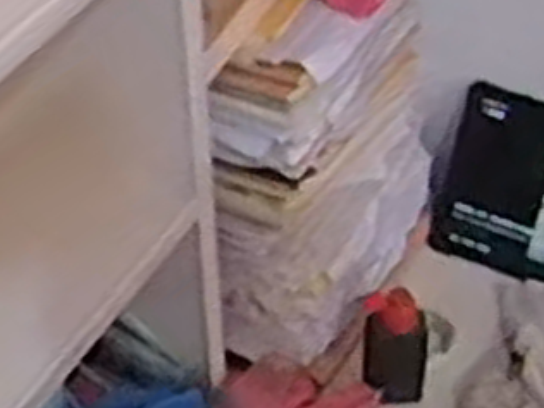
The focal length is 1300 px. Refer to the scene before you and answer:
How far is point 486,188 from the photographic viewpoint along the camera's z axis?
1098 mm

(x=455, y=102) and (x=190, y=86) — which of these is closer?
(x=190, y=86)

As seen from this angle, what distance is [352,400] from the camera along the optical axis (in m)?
0.993

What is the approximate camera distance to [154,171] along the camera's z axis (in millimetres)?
798

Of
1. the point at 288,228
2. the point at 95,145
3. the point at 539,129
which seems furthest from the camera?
the point at 539,129

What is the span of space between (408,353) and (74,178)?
0.316m

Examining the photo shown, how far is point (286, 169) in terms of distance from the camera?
2.960ft

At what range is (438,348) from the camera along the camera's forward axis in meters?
1.039

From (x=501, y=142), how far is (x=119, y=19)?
456 millimetres

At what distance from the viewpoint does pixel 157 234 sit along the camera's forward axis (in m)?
0.824

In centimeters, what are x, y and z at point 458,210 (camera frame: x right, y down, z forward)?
(16.0, 0.6, 111.2)

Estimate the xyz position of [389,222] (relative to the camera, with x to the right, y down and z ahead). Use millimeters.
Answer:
(97, 16, 1072)

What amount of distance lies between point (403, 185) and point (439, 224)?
6.2 centimetres

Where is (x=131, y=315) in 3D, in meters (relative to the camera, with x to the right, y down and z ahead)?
(-0.100, 0.080, 0.945)

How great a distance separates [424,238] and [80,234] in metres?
0.402

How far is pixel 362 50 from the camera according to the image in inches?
36.84

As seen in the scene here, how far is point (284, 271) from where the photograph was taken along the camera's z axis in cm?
96.0

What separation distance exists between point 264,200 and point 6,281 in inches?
7.82

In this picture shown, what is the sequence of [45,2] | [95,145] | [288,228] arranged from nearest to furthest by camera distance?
[45,2] → [95,145] → [288,228]

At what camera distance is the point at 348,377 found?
1.033 meters

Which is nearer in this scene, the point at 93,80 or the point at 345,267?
the point at 93,80

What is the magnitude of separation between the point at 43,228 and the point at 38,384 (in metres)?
0.110
